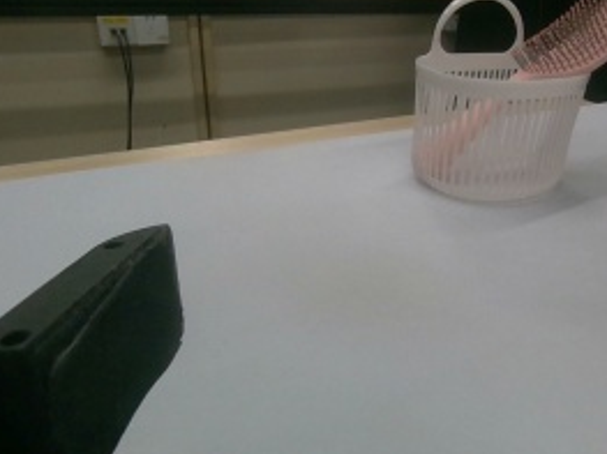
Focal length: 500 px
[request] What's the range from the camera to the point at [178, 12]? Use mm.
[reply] I'd estimate 1353 millimetres.
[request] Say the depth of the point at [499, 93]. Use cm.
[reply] The depth is 32.2 centimetres.
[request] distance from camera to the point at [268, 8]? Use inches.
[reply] Close to 56.9 inches.
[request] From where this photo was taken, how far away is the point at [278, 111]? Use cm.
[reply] Its depth is about 163.6 centimetres.
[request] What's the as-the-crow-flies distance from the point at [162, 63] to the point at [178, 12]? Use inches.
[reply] The distance is about 5.8 inches.
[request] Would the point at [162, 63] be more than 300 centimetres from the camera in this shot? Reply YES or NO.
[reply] NO
